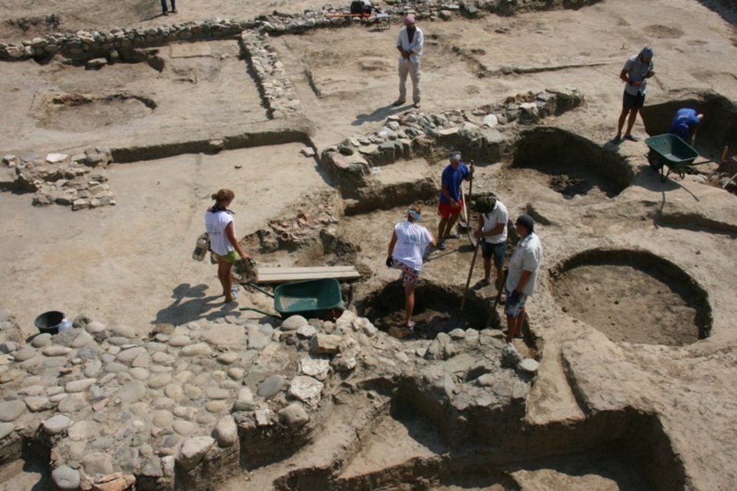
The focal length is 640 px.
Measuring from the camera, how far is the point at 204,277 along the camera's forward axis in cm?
869

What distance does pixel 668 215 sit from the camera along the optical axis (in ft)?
32.2

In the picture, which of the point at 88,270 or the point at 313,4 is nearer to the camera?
the point at 88,270

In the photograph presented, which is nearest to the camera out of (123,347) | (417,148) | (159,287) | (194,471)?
(194,471)

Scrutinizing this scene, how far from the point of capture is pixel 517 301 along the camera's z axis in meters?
7.35

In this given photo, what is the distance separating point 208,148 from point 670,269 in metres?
7.93

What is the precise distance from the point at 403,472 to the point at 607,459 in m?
2.23

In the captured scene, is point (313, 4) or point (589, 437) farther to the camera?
point (313, 4)

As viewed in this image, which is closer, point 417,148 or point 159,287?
point 159,287

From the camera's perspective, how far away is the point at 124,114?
45.3 feet

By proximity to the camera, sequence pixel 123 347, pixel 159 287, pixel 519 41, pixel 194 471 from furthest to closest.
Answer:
pixel 519 41, pixel 159 287, pixel 123 347, pixel 194 471

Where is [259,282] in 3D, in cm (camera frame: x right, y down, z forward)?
(-146, 49, 855)

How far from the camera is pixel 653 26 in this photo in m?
16.9

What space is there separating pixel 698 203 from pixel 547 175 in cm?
284

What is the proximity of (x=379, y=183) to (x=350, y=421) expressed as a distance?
5.17 metres

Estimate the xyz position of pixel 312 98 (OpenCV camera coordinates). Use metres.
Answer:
(-1.19, -3.12, 13.52)

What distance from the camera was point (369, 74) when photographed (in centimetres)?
1465

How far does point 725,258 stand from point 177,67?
1231cm

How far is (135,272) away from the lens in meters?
8.73

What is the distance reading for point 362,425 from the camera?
21.0 feet

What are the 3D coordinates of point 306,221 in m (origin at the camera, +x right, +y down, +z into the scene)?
(-0.96, -0.37, 9.88)

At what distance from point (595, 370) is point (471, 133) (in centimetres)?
569

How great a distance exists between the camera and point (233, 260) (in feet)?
26.2
